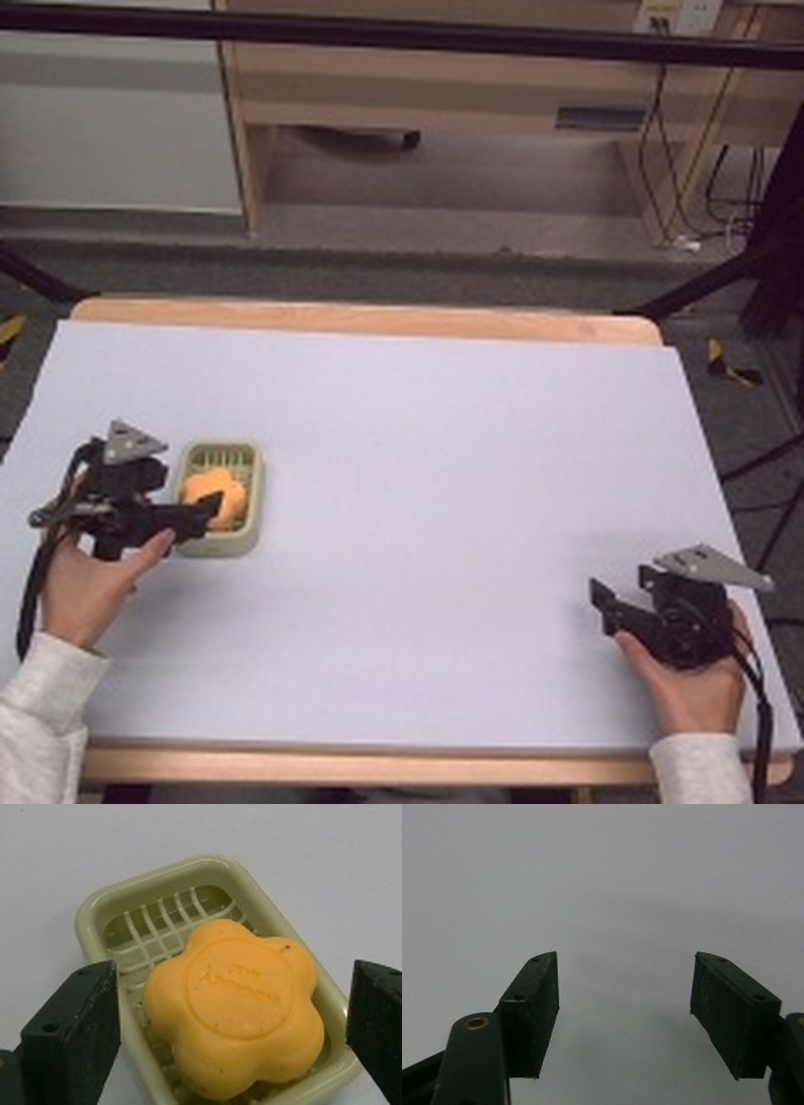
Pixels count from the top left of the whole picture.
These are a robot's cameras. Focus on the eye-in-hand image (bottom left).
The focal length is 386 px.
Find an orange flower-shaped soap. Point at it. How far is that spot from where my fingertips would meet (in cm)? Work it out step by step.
Where the fingertips would meet: pixel (225, 991), depth: about 11.4 cm
Orange flower-shaped soap: pixel (234, 1010), depth: about 12.5 cm
Forward = object depth - fingertip depth = 12.5 - 11.4 = 1.1 cm
Right of the fingertips: about 0.4 cm
Down from the fingertips: about 0.7 cm
Total distance = sqrt(forward^2 + right^2 + down^2) = sqrt(1.1^2 + 0.4^2 + 0.7^2) = 1.4 cm
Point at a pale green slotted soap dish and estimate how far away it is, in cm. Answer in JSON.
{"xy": [110, 912], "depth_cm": 17.6}
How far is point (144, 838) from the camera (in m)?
0.236
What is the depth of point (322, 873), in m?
0.226
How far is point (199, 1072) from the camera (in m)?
0.122
